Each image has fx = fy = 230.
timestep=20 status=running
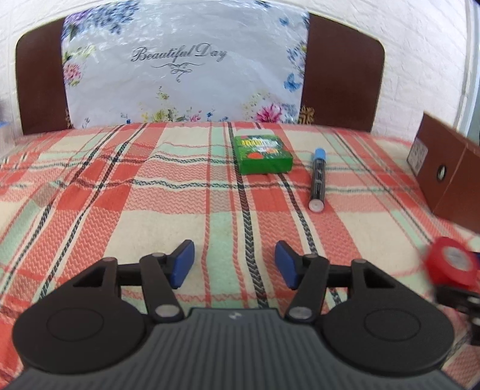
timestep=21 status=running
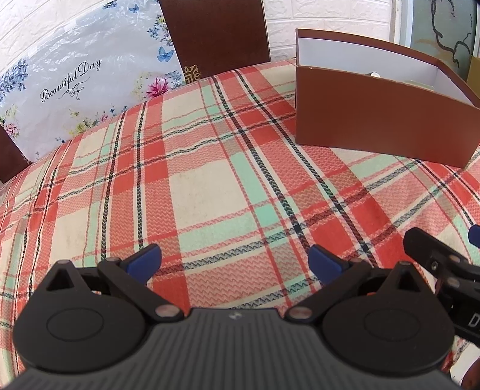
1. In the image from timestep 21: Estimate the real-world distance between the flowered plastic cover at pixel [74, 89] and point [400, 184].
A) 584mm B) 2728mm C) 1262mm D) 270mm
A
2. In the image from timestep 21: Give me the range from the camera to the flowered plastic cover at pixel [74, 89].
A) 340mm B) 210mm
A
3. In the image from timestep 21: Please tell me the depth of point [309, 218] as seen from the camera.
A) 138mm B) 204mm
B
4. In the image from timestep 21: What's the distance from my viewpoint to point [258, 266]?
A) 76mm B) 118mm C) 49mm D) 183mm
D
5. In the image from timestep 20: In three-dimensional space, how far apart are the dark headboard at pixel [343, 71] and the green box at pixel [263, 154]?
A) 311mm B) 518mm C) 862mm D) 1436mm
A
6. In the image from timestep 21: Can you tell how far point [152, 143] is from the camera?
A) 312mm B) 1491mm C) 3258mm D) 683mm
A
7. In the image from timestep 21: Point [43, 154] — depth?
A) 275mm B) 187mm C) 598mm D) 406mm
D
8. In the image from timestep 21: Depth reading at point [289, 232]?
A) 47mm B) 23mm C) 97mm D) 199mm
D
